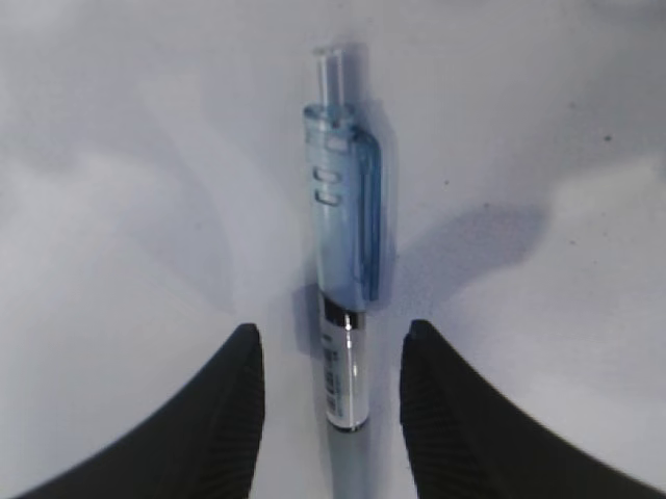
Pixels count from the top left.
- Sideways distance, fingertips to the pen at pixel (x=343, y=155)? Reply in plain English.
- Roughly 3 mm right.
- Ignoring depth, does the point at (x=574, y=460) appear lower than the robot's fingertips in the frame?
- Yes.
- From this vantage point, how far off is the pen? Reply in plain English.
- I'd estimate 104 mm.
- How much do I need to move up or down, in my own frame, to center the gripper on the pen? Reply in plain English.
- Target offset 44 mm up.
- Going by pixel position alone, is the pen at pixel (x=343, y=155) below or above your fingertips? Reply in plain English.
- The pen at pixel (x=343, y=155) appears above the fingertips in the picture.
